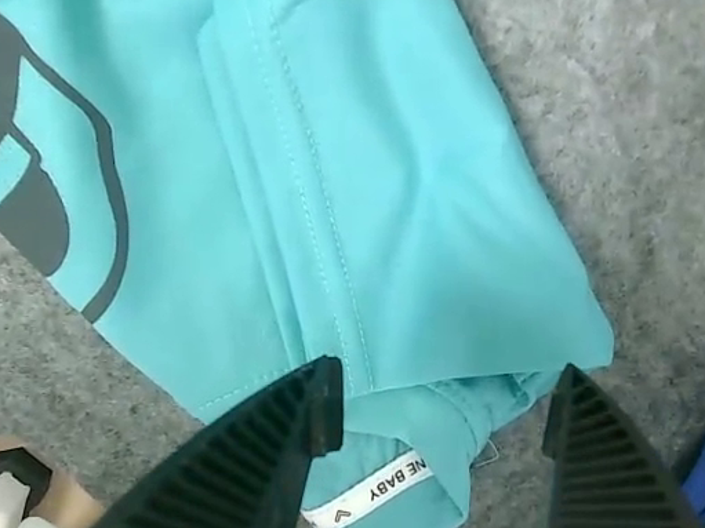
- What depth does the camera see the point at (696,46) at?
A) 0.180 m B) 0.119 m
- A) 0.180 m
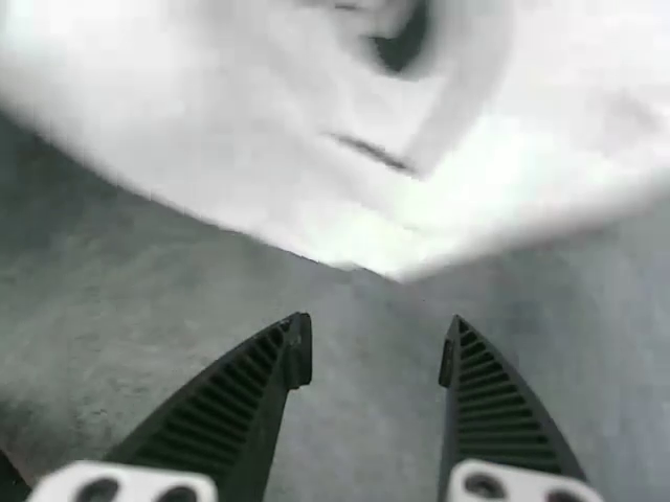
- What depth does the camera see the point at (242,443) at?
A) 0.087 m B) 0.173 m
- A) 0.087 m
